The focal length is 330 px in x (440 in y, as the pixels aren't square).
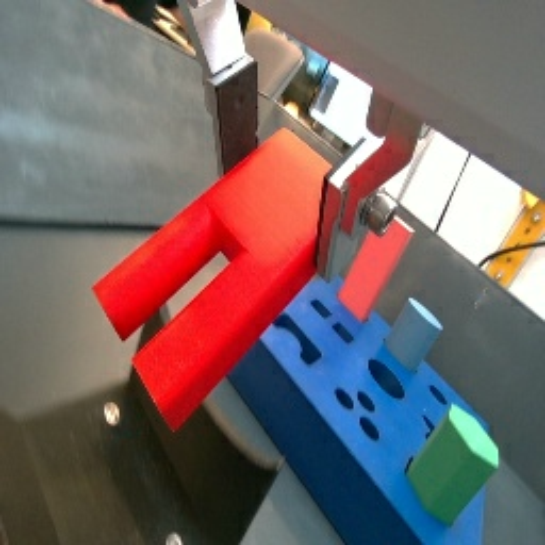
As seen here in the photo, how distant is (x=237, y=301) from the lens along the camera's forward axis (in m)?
0.116

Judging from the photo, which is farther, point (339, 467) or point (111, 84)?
point (111, 84)

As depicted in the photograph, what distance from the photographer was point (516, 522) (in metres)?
0.376

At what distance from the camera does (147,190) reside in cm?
41.6

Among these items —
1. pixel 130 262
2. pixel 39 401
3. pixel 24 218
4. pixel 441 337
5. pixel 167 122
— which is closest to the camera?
pixel 130 262

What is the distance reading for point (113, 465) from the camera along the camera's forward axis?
7.90 inches

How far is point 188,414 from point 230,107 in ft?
0.295

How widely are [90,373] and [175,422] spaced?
0.168 metres

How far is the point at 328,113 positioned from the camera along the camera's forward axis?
97.10 inches

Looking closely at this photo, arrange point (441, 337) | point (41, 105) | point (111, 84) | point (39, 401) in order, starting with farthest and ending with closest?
point (441, 337), point (111, 84), point (41, 105), point (39, 401)

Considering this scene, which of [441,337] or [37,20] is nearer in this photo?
[37,20]

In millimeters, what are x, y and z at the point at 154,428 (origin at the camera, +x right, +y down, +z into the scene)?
(-77, 81, 228)

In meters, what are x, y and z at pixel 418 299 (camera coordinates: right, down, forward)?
(0.243, 0.032, 0.530)

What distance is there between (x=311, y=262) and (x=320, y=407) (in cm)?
15.6

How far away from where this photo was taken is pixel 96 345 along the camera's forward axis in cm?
26.1

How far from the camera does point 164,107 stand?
45.5 centimetres

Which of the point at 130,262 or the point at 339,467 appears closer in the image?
the point at 130,262

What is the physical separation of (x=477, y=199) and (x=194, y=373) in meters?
0.619

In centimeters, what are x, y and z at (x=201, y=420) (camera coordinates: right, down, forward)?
(-3.9, 6.7, 19.9)

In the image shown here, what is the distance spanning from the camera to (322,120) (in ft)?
8.184

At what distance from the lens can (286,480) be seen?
0.264 metres

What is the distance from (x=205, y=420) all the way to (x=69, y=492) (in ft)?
0.254

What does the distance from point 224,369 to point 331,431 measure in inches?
6.42
